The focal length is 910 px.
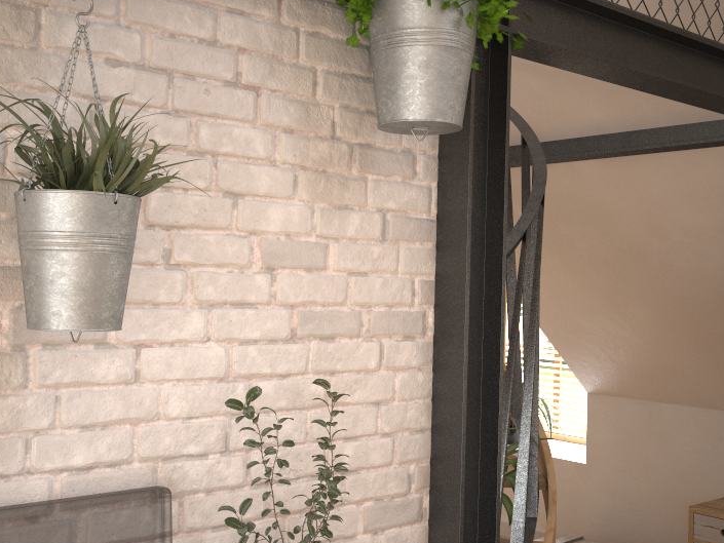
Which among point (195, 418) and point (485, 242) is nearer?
point (195, 418)

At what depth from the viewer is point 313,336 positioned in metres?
1.89

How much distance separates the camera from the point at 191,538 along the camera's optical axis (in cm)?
170

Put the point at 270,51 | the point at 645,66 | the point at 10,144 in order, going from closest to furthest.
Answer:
1. the point at 10,144
2. the point at 270,51
3. the point at 645,66

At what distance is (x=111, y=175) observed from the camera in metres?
1.30

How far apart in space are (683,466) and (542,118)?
8.32 feet

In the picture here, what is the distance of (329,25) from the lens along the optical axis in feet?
6.27

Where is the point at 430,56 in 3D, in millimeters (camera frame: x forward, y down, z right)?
(1753, -411, 131)

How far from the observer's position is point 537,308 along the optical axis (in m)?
2.85

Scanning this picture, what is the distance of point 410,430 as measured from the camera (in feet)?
6.84

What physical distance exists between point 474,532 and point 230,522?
2.50ft

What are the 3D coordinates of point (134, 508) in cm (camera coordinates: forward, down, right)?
(160, 42, -41)

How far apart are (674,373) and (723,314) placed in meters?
0.75

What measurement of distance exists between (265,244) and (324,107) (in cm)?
33

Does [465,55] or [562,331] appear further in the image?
[562,331]

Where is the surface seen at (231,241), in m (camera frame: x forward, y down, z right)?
(1.75, -0.06, -0.25)

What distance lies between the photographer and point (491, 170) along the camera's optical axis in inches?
85.9

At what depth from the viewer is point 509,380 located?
2655 millimetres

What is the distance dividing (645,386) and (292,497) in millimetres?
4197

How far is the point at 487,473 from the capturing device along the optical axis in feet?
7.10

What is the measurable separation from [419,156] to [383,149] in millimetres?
115

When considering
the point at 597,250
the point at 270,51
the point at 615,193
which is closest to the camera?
the point at 270,51

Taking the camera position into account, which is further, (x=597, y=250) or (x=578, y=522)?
(x=578, y=522)
